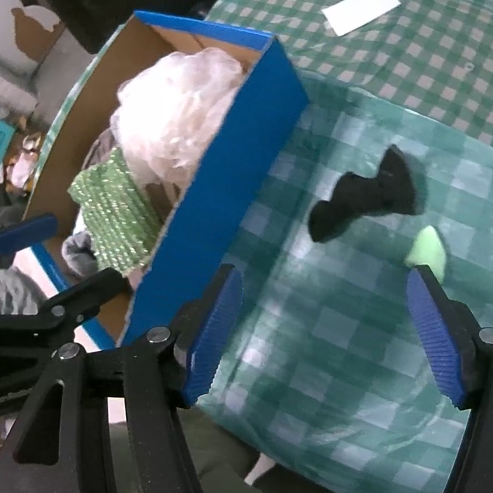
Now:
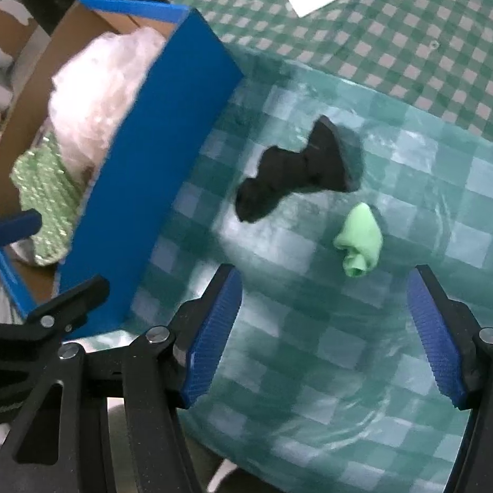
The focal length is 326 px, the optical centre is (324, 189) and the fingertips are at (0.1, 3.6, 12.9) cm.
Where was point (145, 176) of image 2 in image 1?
[222, 197]
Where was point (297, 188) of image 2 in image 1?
[369, 211]
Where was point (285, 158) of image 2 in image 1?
[363, 184]
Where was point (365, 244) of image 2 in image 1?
[432, 264]
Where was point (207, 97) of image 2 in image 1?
[279, 122]
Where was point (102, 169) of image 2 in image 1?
[186, 191]
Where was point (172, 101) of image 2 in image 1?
[251, 125]
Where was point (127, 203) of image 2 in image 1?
[204, 223]
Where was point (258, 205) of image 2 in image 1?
[332, 226]
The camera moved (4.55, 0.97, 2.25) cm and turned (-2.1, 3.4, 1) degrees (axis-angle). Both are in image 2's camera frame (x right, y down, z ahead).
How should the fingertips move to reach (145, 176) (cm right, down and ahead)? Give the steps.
Match in image 1: (222, 197)
Lens distortion: too large to triangulate
Estimated depth ≈ 24.1 cm
Right of the camera ≈ -14.8 cm
Down from the camera ≈ -1.0 cm
Offset = (right, down, depth) − fingertips = (-14.8, -1.0, 24.1) − (0.1, 3.6, 12.9) = (-14.9, -4.6, 11.2) cm
Between the fingers? no
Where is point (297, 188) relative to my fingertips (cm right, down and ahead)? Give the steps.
Match in image 1: (369, 211)
Lens distortion: small
Without the rotation = (369, 211) rotated by (2.1, -3.4, -1) degrees = (350, 198)
Shift in x = 350 − 297 = 53 px
Pixels from centre = 350 − 324 = 26 px
Depth = (focal length × move right − pixels from centre × move ahead) / shift = (326 × 4.55 − 26 × 2.25) / 53 = (1483.3 − 58.5) / 53 = 1424.8 / 53 = 26.9 cm
Right of the camera = (x − centre x) × depth / focal length = (297 − 324) × 26.9 / 326 = -2.2 cm
Down from the camera = (y − centre y) × depth / focal length = (188 − 189) × 26.9 / 326 = -0.1 cm
Offset = (right, down, depth) − fingertips = (-2.2, -0.1, 26.9) − (0.1, 3.6, 12.9) = (-2.3, -3.7, 14.0) cm
Between the fingers? no
